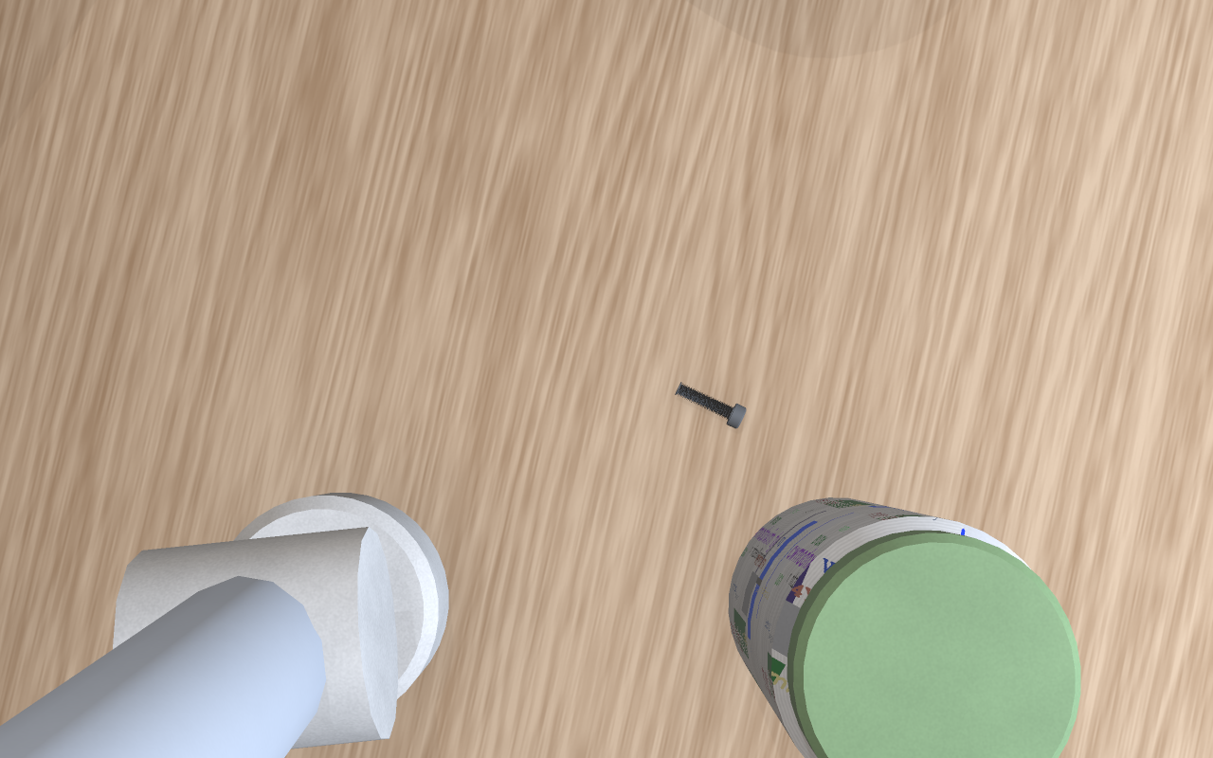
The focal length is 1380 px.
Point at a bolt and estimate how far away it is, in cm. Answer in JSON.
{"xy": [714, 405], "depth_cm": 45.1}
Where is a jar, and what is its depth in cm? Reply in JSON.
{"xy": [902, 637], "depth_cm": 30.9}
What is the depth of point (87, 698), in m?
0.23
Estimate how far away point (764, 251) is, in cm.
45.9
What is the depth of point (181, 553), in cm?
34.6
